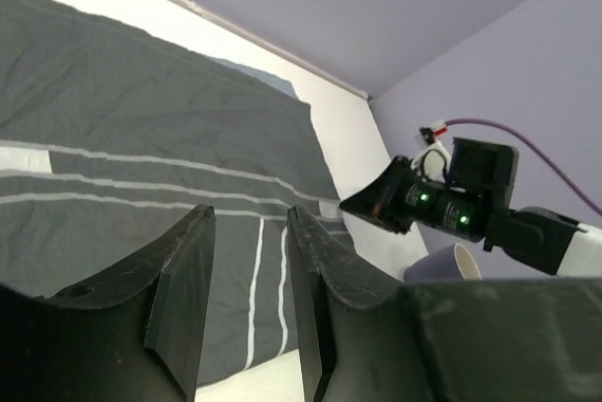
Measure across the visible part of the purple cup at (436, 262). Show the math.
Real size: about 10.5 cm
Edges: (412, 264), (474, 261)
Size in the image = sqrt((474 - 412)^2 + (264 - 261)^2) = 62 px
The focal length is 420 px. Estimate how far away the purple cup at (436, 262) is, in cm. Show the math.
Depth = focal length * real size / size in the image = 420 * 10.5 / 62 = 71.1 cm
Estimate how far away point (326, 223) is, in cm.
62.6
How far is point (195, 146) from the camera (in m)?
0.51
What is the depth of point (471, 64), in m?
0.90
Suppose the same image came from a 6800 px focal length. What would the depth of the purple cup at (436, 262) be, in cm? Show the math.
Depth = focal length * real size / size in the image = 6800 * 10.5 / 62 = 1151.6 cm
